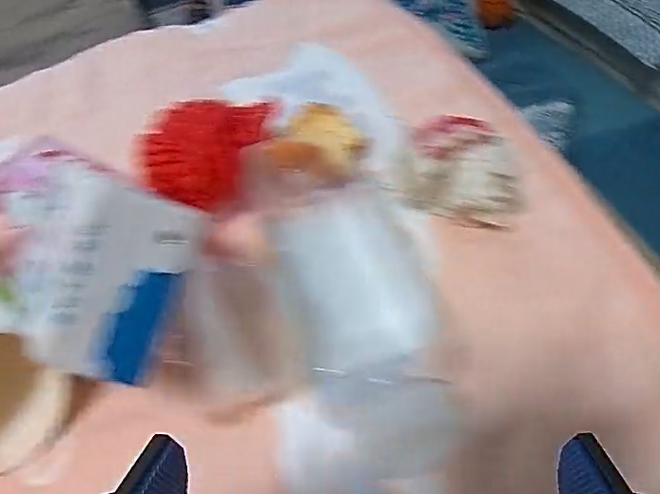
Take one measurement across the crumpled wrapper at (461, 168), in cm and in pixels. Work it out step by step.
Actual size ≈ 5.2 cm
Endpoints: (409, 161), (519, 177)
Size in the image = √((519 - 409)² + (177 - 161)²) = 111 px
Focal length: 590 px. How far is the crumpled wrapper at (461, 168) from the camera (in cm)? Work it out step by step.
Depth = focal length · actual size / size in the image = 590 · 5.2 / 111 = 27.6 cm
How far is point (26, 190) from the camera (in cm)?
26.4
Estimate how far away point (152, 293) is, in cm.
17.7
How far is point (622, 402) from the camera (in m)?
0.22
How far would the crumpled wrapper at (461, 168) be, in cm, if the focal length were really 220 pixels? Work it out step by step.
Depth = focal length · actual size / size in the image = 220 · 5.2 / 111 = 10.3 cm
